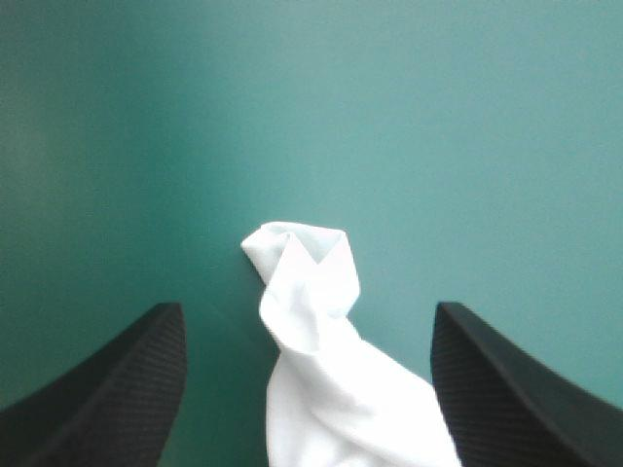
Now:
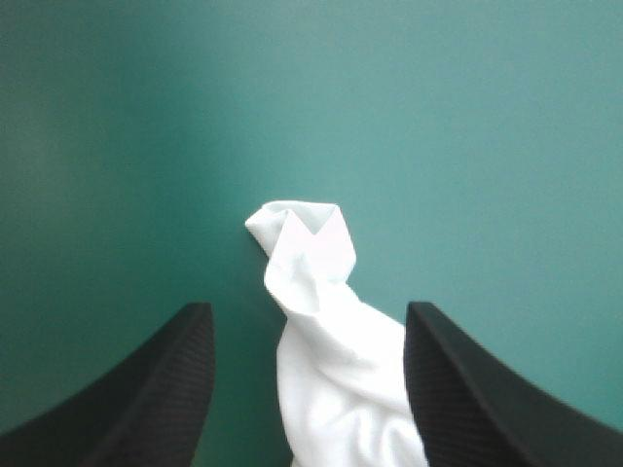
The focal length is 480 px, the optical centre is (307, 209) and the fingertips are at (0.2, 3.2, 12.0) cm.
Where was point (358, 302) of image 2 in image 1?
[359, 340]
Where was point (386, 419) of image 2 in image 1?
out of view
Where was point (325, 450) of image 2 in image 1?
out of view
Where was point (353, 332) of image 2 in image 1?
[353, 375]
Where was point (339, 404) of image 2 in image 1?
[332, 453]
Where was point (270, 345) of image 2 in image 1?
[260, 382]
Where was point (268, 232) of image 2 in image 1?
[266, 256]
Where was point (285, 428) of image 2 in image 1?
out of view
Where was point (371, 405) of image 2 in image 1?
[367, 456]
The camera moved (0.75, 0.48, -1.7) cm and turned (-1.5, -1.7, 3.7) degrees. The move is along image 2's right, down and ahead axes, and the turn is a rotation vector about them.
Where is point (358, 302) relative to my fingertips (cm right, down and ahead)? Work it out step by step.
Same point in image 1: (359, 340)
Lens distortion: small
With the camera's turn undone = (359, 340) rotated by (1.5, 1.7, -3.7) degrees = (381, 323)
Parallax in x = 381 − 358 = 23 px
Pixels from centre = 381 − 307 = 74 px
Depth = (focal length × move right − pixels from centre × move ahead) ÷ parallax = (480 × 0.75 − 74 × (-1.7)) ÷ 23 = (360 − (-125.8)) ÷ 23 = 485.8 ÷ 23 = 21.1 cm
Right of the camera = (x − centre x) × depth ÷ focal length = (358 − 307) × 21.1 ÷ 480 = 2.2 cm
Down from the camera = (y − centre y) × depth ÷ focal length = (302 − 209) × 21.1 ÷ 480 = 4.1 cm
From the fingertips = (right, down, depth) − fingertips = (2.2, 4.1, 21.1) − (0.2, 3.2, 12.0) = (2.0, 0.9, 9.1) cm
If I closed now, would that point be between the fingertips? no
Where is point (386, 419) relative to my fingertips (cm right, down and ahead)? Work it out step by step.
Same point in image 1: out of view, so can't triangulate
Depth by eye ≈ 19.2 cm
Right of the camera = (x − centre x) × depth ÷ focal length = (386 − 307) × 19.2 ÷ 480 = 3.2 cm
Down from the camera = (y − centre y) × depth ÷ focal length = (419 − 209) × 19.2 ÷ 480 = 8.4 cm
From the fingertips = (right, down, depth) − fingertips = (3.2, 8.4, 19.2) − (0.2, 3.2, 12.0) = (3.0, 5.2, 7.2) cm
If I closed now, would that point be between the fingertips? no
